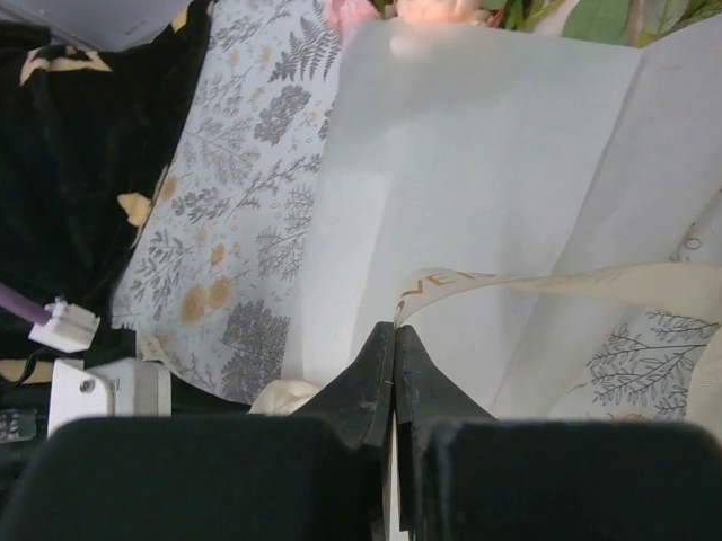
Depth comparison of point [9, 247] and point [252, 319]: the farther is point [9, 247].
Measured from the camera, the closer of point [421, 179] and point [7, 249] is point [421, 179].
Seen from the camera, point [342, 114] lies at a depth of 30.2 cm.
The distance between the camera and point [119, 178] comes out to 57.9 cm.
The distance between the camera and point [137, 80] comes out to 57.1 cm.
Between point [119, 178] and point [9, 247], the distance is 12.9 cm.
